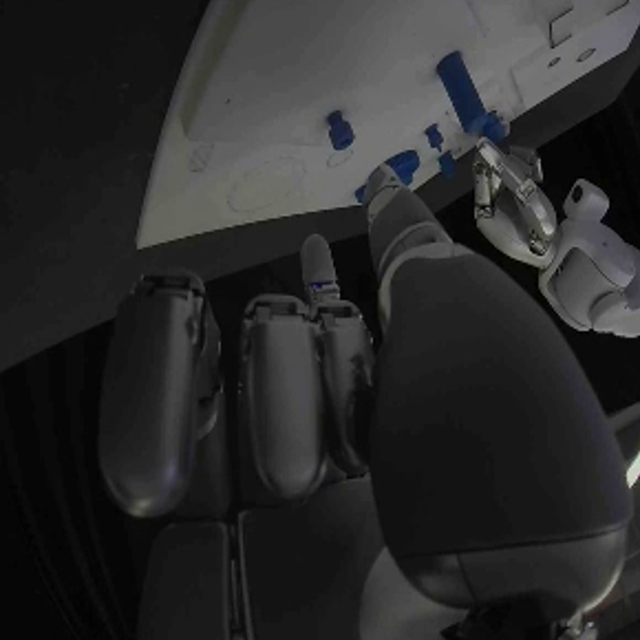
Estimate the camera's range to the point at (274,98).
0.118 meters

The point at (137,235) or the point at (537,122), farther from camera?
the point at (537,122)

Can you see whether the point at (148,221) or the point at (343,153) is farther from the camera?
the point at (343,153)

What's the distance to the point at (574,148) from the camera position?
0.880 meters

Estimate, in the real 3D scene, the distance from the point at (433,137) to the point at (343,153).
0.093 meters

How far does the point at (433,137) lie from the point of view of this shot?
0.244 meters

